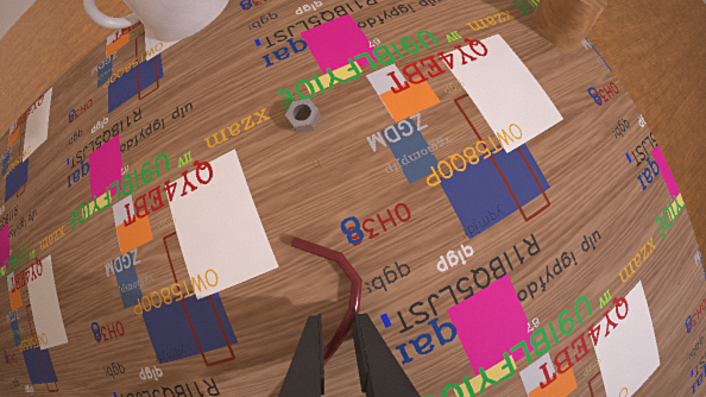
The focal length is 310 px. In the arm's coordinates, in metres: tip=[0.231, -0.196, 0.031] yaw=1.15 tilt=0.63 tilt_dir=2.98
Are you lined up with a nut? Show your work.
Nut: at (301, 108)
Spot straight below the gripper: (338, 322)
Offset right in the image ≈ -0.017 m
Offset up in the image ≈ 0.113 m
Image right, in the arm's axes = (cos(yaw), sin(yaw)) = (cos(1.15), sin(1.15)) = (0.408, 0.913)
Image up, in the arm's axes = (-sin(yaw), cos(yaw)) = (-0.913, 0.408)
Move = offset right · image right + offset up · image up = -0.017 · (0.408, 0.913) + 0.113 · (-0.913, 0.408) = (-0.110, 0.031) m
New position = tip + move = (0.231, -0.196) + (-0.110, 0.031) = (0.121, -0.165) m
Distance to move = √((-0.110)² + 0.031²) = 0.114 m
Lined up (within 0.02 m)? 0.114 ≥ 0.02, so no
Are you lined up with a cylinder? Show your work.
Cylinder: at (568, 7)
Spot straight below the gripper: (338, 322)
Offset right in the image ≈ 0.157 m
Offset up in the image ≈ 0.162 m
Image right, in the arm's axes = (cos(yaw), sin(yaw)) = (cos(1.15), sin(1.15)) = (0.408, 0.913)
Image up, in the arm's axes = (-sin(yaw), cos(yaw)) = (-0.913, 0.408)
Move = offset right · image right + offset up · image up = 0.157 · (0.408, 0.913) + 0.162 · (-0.913, 0.408) = (-0.084, 0.209) m
New position = tip + move = (0.231, -0.196) + (-0.084, 0.209) = (0.147, 0.013) m
Distance to move = √((-0.084)² + 0.209²) = 0.225 m
Lined up (within 0.02 m)? 0.225 ≥ 0.02, so no
